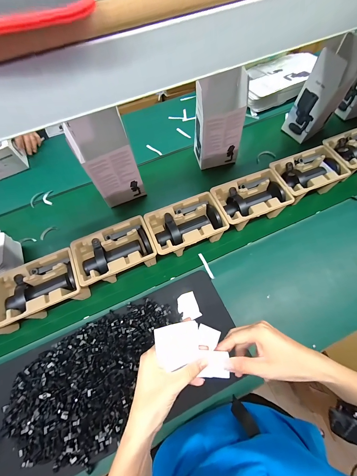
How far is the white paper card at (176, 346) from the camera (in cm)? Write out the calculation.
Endpoints: (176, 323), (176, 370)
True size ≈ 6.5 cm
Size in the image = 370 - 323 = 47 px
Focal length ≈ 210 px
Depth = focal length · true size / size in the image = 210 · 6.5 / 47 = 29.0 cm
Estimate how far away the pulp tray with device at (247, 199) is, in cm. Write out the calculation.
Endpoints: (222, 211), (286, 186)
True size ≈ 23.6 cm
Size in the image = √((286 - 222)² + (211 - 186)²) = 69 px
Depth = focal length · true size / size in the image = 210 · 23.6 / 69 = 71.8 cm
